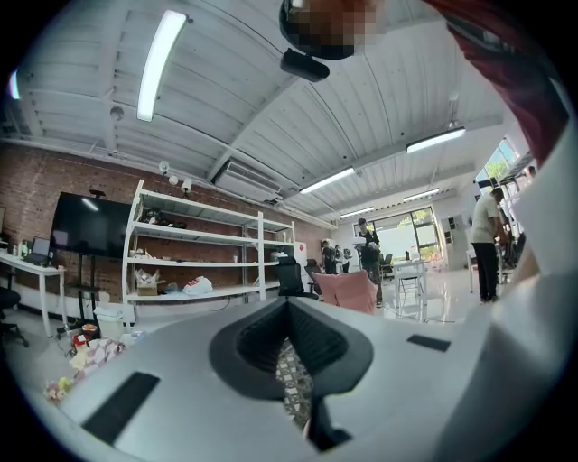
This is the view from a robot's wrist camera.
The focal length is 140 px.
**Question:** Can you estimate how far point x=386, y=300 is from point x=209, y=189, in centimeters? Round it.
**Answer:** They're about 468 cm apart.

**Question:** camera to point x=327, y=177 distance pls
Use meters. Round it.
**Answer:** It's about 2.48 m away.

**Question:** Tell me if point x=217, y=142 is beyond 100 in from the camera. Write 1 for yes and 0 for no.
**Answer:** 0

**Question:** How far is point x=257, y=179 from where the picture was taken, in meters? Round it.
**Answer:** Depth: 2.59 m.

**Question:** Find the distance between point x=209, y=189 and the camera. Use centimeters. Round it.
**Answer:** Around 250 cm.

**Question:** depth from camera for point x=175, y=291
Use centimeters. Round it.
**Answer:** Depth: 141 cm.

